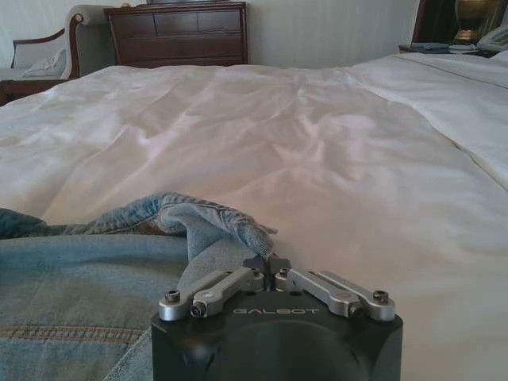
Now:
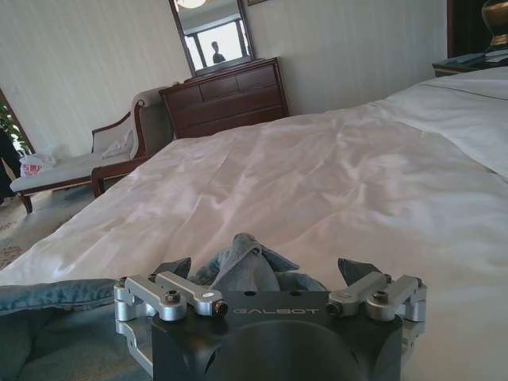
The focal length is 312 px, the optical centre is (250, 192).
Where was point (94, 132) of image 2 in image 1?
[16, 43]
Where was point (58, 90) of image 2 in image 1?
out of view
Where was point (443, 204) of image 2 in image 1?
[411, 175]
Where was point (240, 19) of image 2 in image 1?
out of view
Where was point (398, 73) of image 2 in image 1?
[362, 51]
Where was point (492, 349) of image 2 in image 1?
[468, 359]
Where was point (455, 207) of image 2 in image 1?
[424, 180]
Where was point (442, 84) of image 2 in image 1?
[413, 59]
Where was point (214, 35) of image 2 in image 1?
out of view
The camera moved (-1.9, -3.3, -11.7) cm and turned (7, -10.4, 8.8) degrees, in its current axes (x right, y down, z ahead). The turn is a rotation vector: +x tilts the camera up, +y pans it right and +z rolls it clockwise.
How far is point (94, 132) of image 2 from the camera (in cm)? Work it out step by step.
Match in image 1: (16, 43)
Lens distortion: small
Without the rotation = (16, 43) rotated by (-7, 10.4, -8.8) degrees = (88, 128)
Shift in x = 88 - 94 = -6 px, too small to triangulate
Depth by eye ≈ 378.9 cm
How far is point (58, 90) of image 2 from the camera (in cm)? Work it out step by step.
Match in image 1: out of view, so can't triangulate
Depth by eye ≈ 368.1 cm
